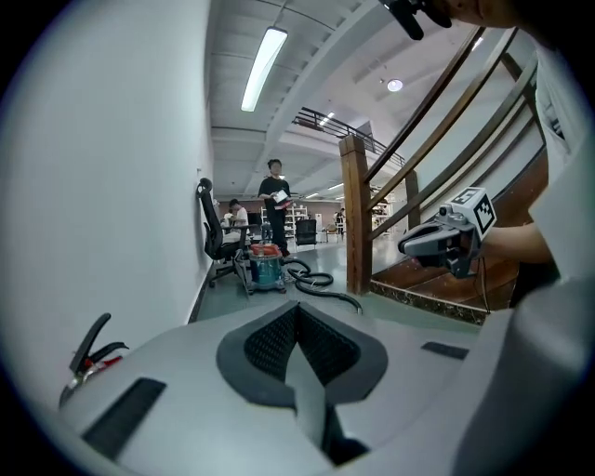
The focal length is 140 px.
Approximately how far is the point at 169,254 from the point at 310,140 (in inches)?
140.13

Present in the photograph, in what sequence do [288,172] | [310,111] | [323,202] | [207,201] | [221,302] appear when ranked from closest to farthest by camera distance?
1. [221,302]
2. [207,201]
3. [310,111]
4. [288,172]
5. [323,202]

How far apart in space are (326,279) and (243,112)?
9.784 feet

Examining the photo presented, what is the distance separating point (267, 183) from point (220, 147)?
217.1cm

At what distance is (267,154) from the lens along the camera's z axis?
325.6 centimetres

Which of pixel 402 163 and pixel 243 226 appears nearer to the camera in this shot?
pixel 243 226

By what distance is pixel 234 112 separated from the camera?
187.3cm

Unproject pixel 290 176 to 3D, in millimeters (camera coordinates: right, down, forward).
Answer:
(-300, -2150, 4883)

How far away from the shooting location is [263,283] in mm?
1253

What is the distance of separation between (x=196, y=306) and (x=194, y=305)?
50 mm

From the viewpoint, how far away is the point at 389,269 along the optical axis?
0.972 meters

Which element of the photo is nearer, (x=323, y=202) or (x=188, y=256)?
(x=188, y=256)

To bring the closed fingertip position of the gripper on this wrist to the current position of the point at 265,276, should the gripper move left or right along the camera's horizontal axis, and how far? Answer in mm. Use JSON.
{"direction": "left", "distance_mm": 317}

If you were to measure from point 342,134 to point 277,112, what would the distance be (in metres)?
2.842

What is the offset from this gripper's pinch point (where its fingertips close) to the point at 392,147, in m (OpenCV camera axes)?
(0.615, -0.636, 0.626)

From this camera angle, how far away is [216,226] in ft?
4.268

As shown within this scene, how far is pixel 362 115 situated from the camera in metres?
3.751

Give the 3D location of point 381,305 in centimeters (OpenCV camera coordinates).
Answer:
(61.5, 52.5, 88.7)

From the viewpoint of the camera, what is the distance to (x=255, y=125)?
91.87 inches

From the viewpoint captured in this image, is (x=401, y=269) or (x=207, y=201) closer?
(x=401, y=269)

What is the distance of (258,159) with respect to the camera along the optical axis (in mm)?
3658

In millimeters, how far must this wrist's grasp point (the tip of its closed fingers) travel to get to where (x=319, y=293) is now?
1159

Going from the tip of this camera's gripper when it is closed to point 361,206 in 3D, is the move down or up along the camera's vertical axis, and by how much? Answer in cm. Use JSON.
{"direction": "up", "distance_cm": 26.7}

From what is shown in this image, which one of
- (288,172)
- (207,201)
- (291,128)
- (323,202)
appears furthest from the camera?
(323,202)

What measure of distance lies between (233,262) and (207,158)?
192.9 cm

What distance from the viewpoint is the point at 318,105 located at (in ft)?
10.473

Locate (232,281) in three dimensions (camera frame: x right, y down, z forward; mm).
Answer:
(-803, 566, 1571)
